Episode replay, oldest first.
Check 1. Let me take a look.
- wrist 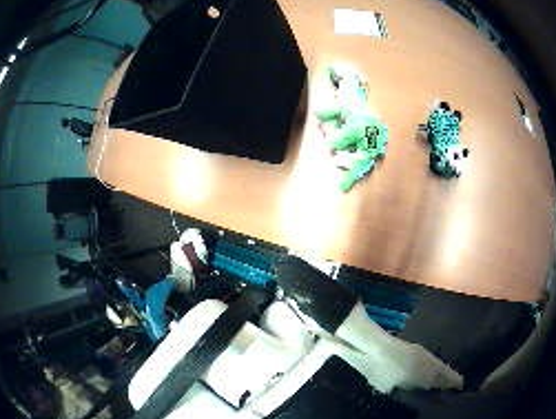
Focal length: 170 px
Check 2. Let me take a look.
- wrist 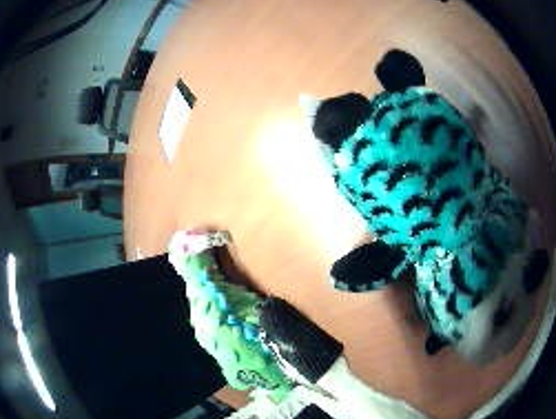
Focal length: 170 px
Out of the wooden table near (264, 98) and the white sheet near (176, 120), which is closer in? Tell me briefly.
Pretty sure it's the wooden table.
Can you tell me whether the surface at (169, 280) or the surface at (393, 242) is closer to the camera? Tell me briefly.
The surface at (393, 242) is nearer the lens.
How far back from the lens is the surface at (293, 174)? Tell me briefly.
The camera is 14.4 cm from the surface at (293, 174).
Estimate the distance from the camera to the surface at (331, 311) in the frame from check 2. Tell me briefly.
12.8 cm or so.
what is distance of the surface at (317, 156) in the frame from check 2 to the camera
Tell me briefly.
13.1 cm, roughly.
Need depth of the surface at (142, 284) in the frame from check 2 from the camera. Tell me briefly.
Depth: 19.6 cm.
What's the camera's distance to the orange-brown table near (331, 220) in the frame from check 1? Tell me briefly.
It's roughly 35.6 cm from the lens.
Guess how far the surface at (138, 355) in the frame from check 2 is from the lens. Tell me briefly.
Approximately 12.8 cm.
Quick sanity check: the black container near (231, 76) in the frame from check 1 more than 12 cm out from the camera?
yes
